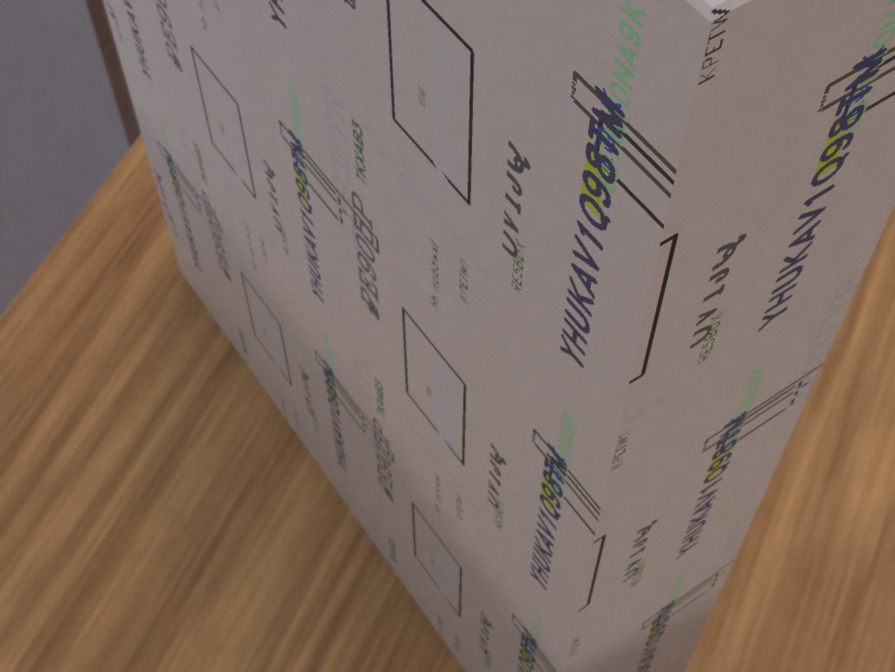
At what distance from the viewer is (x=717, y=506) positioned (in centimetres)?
26.3

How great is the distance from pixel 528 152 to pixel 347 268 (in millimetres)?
106

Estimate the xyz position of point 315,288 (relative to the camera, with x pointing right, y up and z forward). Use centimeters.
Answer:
(-3.1, 1.1, 30.8)

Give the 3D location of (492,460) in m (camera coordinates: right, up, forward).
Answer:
(0.009, -0.024, 0.257)

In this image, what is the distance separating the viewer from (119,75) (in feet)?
4.525

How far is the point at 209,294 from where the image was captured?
1.402 feet

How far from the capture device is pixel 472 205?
0.664ft

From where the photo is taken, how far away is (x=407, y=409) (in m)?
0.291

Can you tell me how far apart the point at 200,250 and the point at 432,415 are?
0.152 m

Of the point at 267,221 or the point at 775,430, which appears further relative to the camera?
the point at 267,221

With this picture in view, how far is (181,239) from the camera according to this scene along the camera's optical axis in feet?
1.383

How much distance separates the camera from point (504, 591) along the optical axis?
0.973ft

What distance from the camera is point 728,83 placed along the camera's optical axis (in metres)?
0.140

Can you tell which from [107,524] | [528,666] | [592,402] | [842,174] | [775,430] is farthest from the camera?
[107,524]

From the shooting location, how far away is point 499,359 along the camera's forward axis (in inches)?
8.88

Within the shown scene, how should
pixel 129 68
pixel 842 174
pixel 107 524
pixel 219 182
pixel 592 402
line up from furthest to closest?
1. pixel 107 524
2. pixel 129 68
3. pixel 219 182
4. pixel 592 402
5. pixel 842 174

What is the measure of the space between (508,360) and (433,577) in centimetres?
14.3

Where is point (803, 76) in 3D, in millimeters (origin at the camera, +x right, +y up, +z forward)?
(40, 29, 149)

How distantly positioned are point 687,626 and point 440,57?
7.58 inches

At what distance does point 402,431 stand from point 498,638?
6.0 centimetres

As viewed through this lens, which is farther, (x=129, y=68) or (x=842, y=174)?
(x=129, y=68)

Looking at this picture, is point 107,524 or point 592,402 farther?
point 107,524
